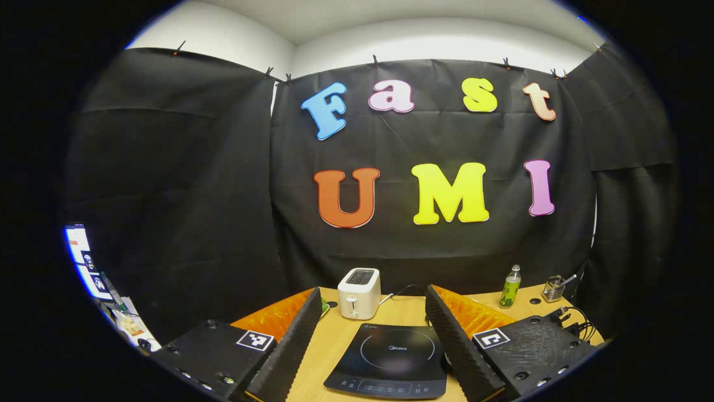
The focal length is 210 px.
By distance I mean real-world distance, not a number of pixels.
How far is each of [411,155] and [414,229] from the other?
360mm

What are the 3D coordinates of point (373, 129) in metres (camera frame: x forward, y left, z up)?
(0.884, -0.071, 0.369)

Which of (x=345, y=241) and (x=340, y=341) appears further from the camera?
(x=345, y=241)

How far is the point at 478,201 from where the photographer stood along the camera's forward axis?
2.512 ft

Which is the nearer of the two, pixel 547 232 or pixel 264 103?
pixel 547 232

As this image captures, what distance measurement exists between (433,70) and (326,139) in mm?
670

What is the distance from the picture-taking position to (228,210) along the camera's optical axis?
0.78 meters

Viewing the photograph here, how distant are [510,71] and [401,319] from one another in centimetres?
140.9

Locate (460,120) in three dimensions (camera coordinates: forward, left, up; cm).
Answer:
(76.4, -44.9, 40.5)

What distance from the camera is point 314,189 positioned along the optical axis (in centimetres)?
96.9

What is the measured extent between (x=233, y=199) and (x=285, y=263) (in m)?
0.46

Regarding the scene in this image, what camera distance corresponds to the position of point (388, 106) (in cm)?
85.5

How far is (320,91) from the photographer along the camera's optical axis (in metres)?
0.95

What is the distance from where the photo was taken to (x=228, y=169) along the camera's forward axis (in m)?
0.78

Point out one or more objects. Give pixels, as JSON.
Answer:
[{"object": "cooktop", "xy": [391, 360]}]

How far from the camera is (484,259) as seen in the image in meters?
0.75

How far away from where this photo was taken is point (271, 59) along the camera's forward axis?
1019 mm

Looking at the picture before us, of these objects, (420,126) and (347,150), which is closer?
(420,126)
